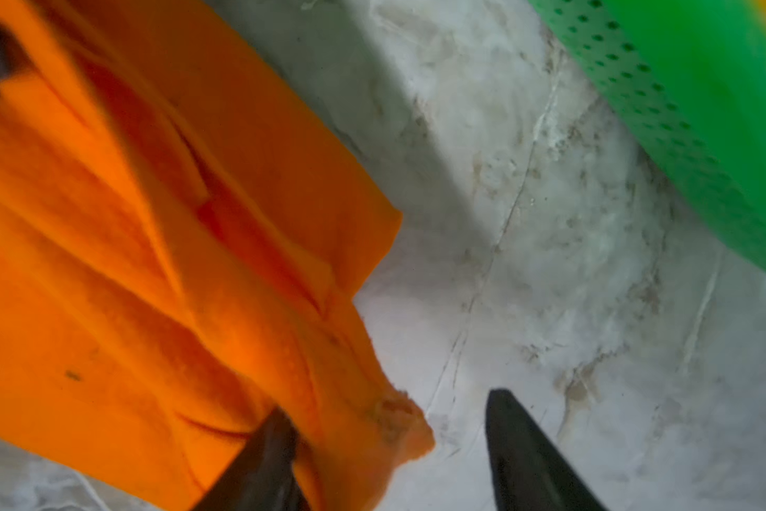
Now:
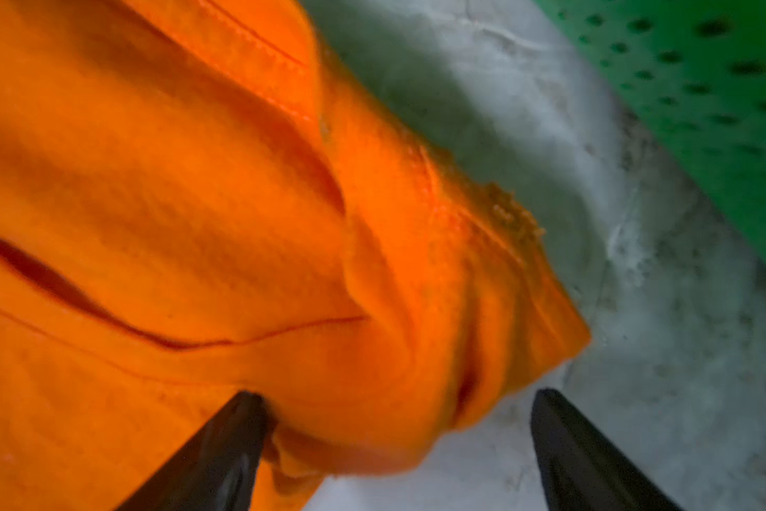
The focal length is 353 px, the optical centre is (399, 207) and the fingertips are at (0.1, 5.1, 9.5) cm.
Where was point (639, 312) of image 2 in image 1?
[556, 180]
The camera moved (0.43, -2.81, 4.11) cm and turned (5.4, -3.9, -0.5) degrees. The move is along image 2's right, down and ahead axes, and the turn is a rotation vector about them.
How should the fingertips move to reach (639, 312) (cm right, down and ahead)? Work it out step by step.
In image 1: (556, 180)
Lens distortion: small, but non-square pixels can throw off triangulation
Estimated depth: about 11.5 cm
Right of the camera: about 7.8 cm
Down from the camera: about 3.2 cm
Offset = (right, down, depth) - fingertips = (7.8, 3.2, 11.5) - (0.1, 5.1, 9.5) = (7.7, -1.9, 2.0) cm
Would the fingertips close on that exact spot? no
